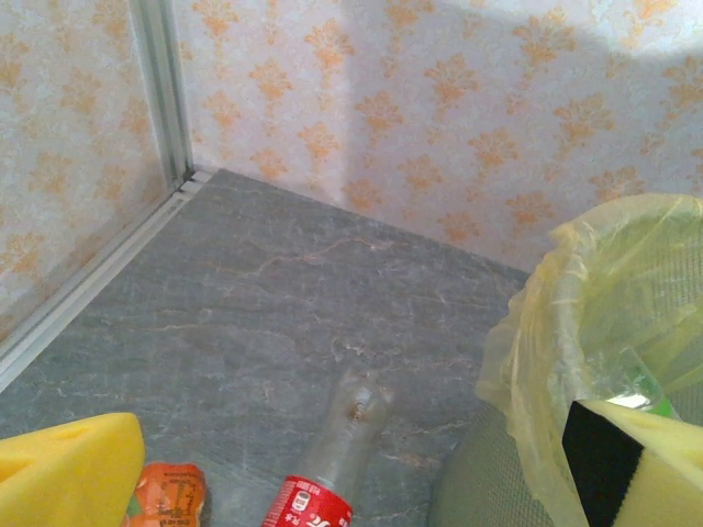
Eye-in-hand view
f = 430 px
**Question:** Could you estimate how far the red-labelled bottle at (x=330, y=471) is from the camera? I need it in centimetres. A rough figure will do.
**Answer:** 34 cm

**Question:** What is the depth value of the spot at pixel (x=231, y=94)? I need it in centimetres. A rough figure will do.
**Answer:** 57 cm

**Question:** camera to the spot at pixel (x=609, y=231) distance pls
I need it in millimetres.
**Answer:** 225 mm

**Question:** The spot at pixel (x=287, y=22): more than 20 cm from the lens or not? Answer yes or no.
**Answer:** yes

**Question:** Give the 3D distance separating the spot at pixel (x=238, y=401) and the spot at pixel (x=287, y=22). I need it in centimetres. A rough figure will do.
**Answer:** 41 cm

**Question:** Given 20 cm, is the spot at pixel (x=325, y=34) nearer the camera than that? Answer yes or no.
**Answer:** no

